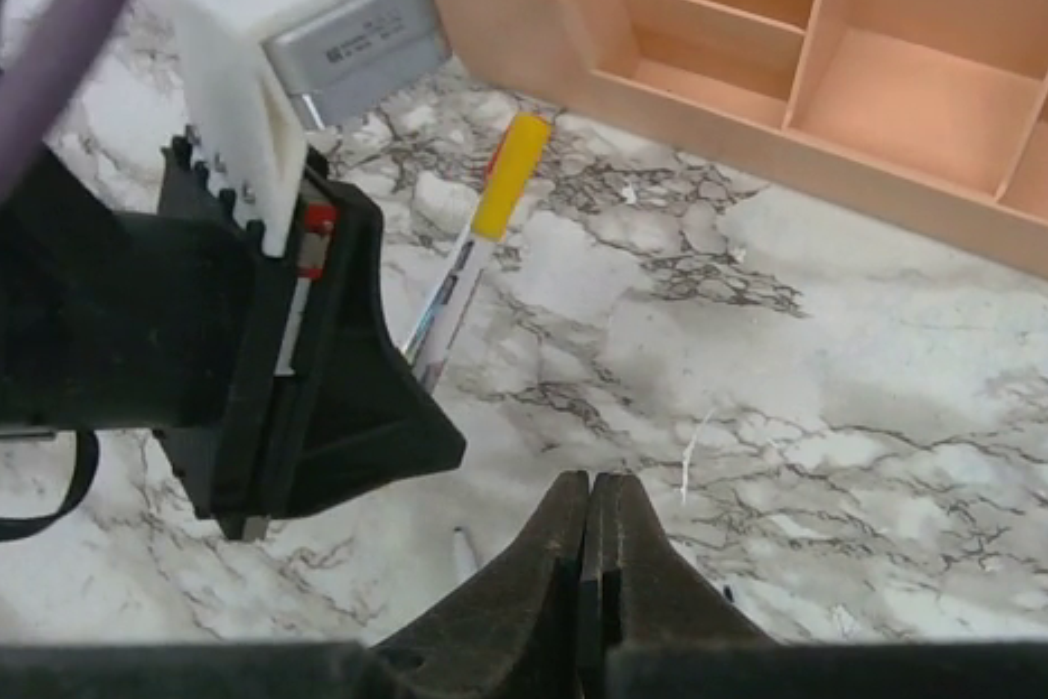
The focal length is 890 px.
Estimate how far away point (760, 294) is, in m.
0.353
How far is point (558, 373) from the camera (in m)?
0.362
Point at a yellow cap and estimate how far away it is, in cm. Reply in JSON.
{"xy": [529, 131], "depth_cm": 38.0}
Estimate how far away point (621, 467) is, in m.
0.348
